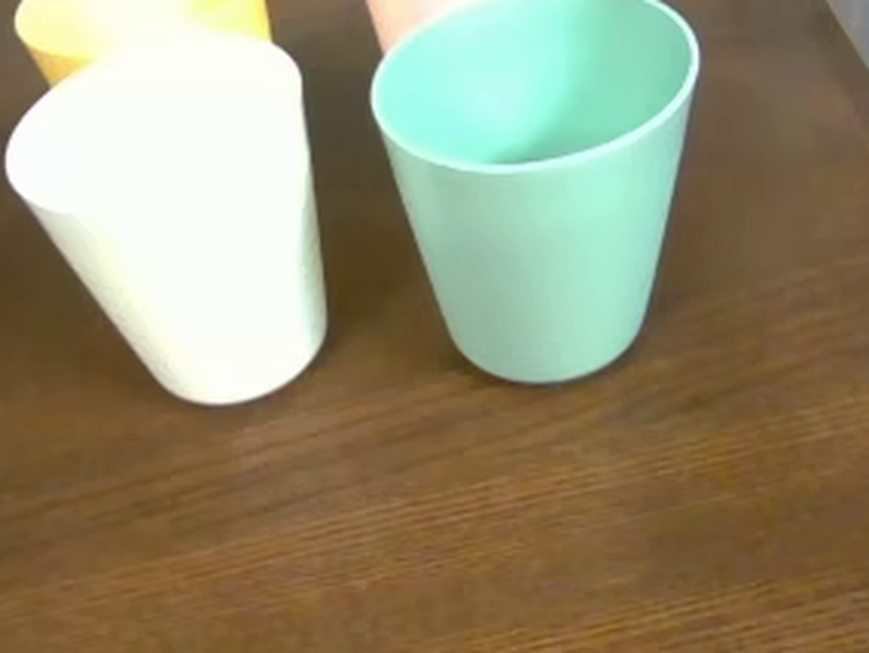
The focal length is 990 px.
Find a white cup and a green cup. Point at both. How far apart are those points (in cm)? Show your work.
White cup: pixel (160, 160), depth ~ 28.2 cm
Green cup: pixel (532, 93), depth ~ 27.2 cm
Gap in the image plane ~ 10.6 cm
Depth gap = 28.2 - 27.2 = 1.0 cm
Total distance = sqrt(gap in the image plane**2 + depth gap**2) = sqrt(10.6**2 + 1.0**2) = 10.6 cm
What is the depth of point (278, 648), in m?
0.246
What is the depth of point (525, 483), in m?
0.263
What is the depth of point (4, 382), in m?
0.327
